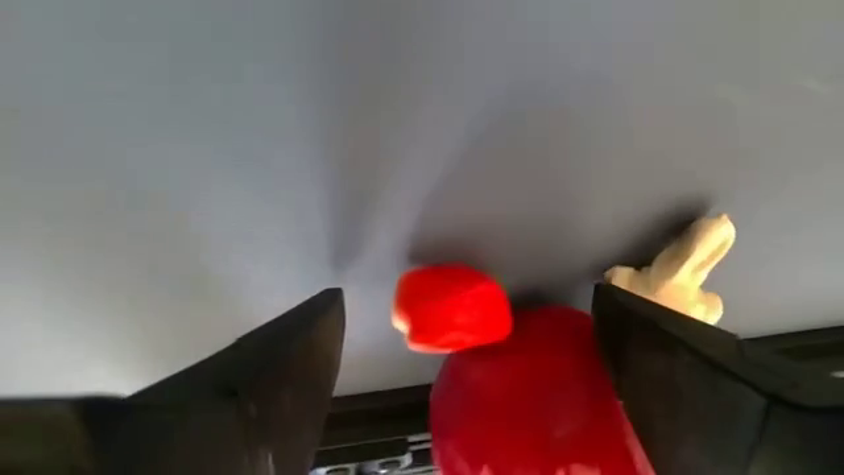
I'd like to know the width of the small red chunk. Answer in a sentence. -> It measures about 2.9 cm.
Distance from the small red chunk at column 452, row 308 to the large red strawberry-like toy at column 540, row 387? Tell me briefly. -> Best guess: 2.8 cm.
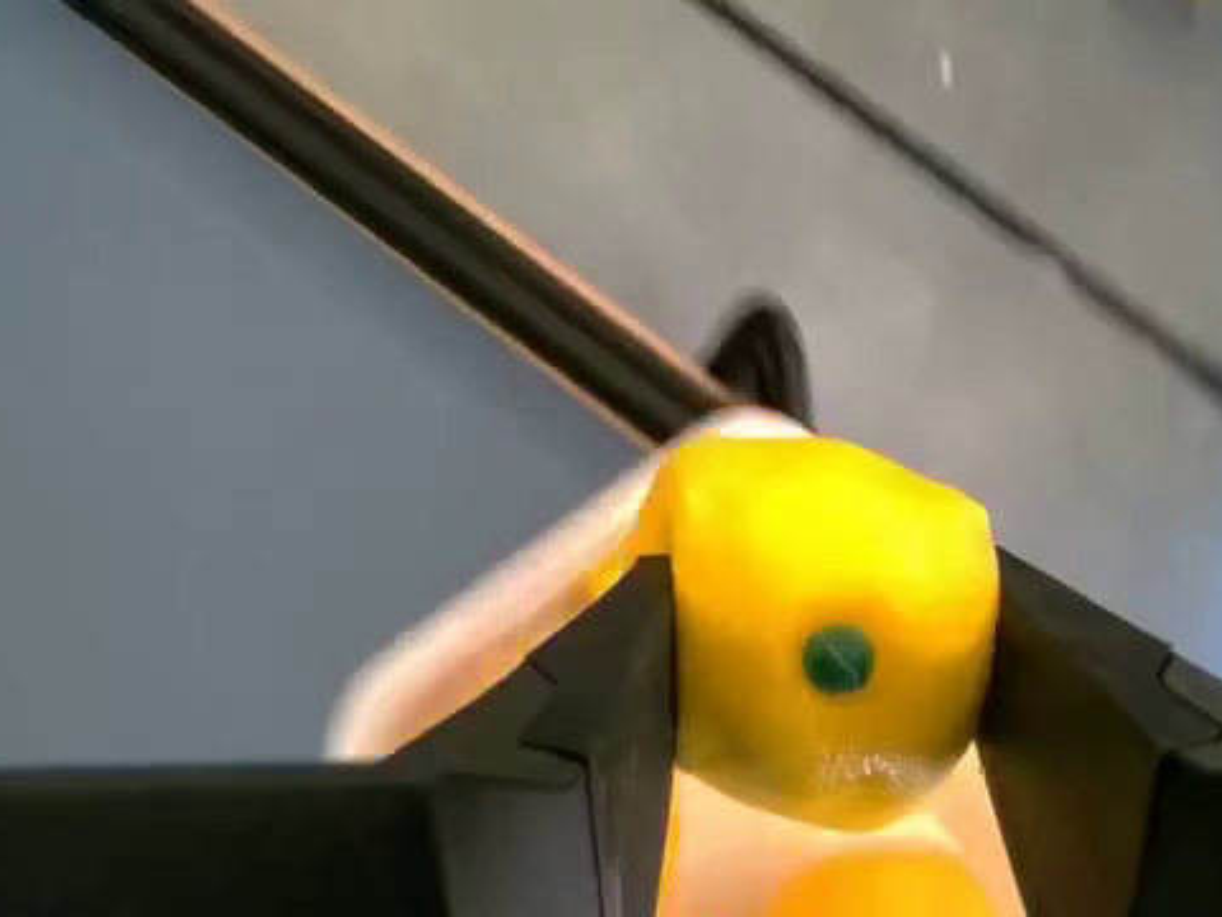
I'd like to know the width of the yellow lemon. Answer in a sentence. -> It measures about 3.3 cm.
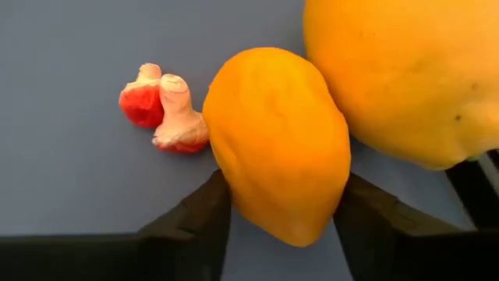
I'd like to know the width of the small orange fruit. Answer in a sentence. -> It measures about 4.8 cm.
